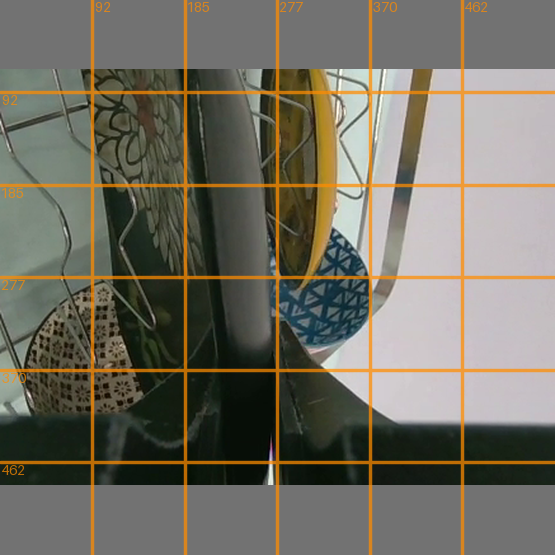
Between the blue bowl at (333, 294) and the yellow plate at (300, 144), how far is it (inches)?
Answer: 4.4 inches.
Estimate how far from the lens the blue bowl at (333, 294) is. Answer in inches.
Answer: 13.4 inches.
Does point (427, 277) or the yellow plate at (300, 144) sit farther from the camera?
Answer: Point (427, 277).
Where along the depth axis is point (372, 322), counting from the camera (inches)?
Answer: 23.0 inches.
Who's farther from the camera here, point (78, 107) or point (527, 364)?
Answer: Point (527, 364).
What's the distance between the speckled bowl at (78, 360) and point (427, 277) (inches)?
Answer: 14.3 inches.
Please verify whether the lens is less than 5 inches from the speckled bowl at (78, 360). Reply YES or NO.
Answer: NO.
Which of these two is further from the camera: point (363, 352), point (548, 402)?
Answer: Point (363, 352).
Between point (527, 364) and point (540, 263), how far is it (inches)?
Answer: 4.0 inches.
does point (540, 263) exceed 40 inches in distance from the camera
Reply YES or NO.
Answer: NO.
